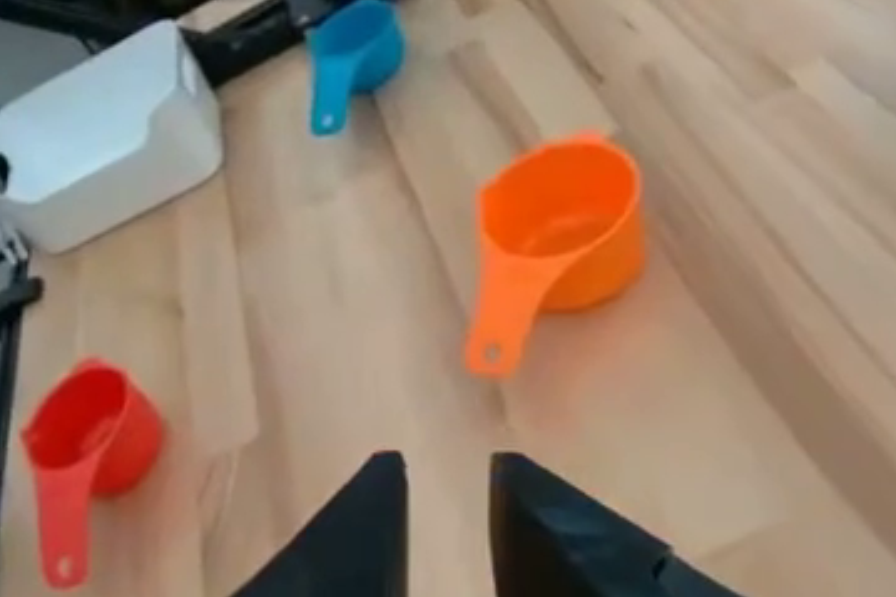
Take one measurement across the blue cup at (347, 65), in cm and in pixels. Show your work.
Real span ≈ 7.1 cm
Opposite edges: (315, 66), (402, 64)
Span in the image = sqrt((402 - 315)^2 + (66 - 64)^2) = 87 px
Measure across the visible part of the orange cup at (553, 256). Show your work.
Real span ≈ 8.8 cm
Opposite edges: (480, 249), (644, 265)
Span in the image = sqrt((644 - 480)^2 + (265 - 249)^2) = 165 px
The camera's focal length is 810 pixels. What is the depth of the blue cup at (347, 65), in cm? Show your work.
Distance = focal length * real span / span in the image = 810 * 7.1 / 87 = 66.1 cm
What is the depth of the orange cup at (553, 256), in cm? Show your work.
Distance = focal length * real span / span in the image = 810 * 8.8 / 165 = 43.2 cm
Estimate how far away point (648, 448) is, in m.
0.378
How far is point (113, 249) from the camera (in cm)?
66.7
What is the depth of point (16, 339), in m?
0.648
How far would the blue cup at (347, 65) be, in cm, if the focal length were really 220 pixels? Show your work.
Distance = focal length * real span / span in the image = 220 * 7.1 / 87 = 18.0 cm
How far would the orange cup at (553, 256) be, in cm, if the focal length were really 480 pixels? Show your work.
Distance = focal length * real span / span in the image = 480 * 8.8 / 165 = 25.6 cm
